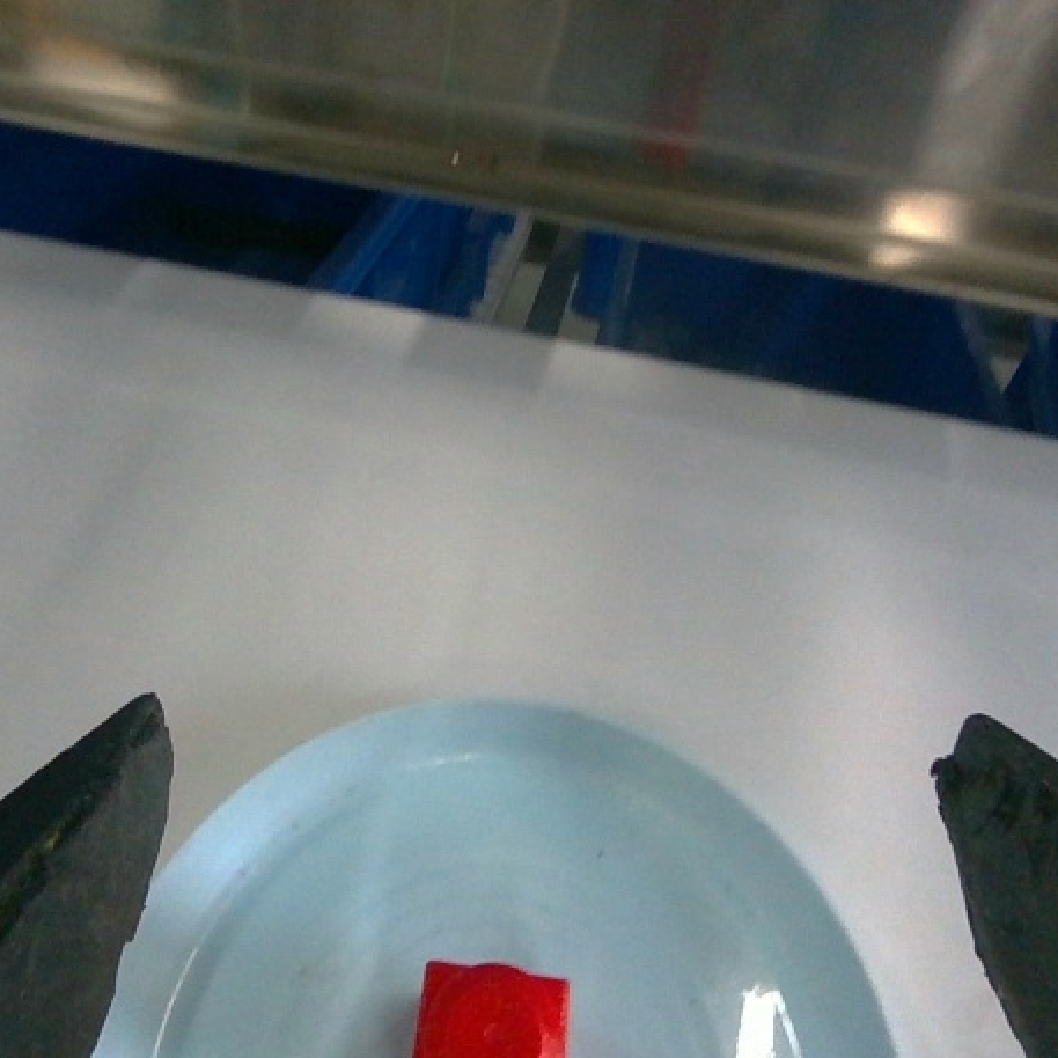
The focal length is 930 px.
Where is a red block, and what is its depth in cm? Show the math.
Position in the image: (491, 1010)
Edge pixels: (420, 1009), (568, 1009)
Apparent size = 568 - 420 = 148 px
True size: about 2.9 cm
Depth = focal length * true size / apparent size = 930 * 2.9 / 148 = 18.2 cm
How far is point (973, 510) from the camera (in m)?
0.35
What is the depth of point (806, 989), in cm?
22.5
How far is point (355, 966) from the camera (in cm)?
22.8
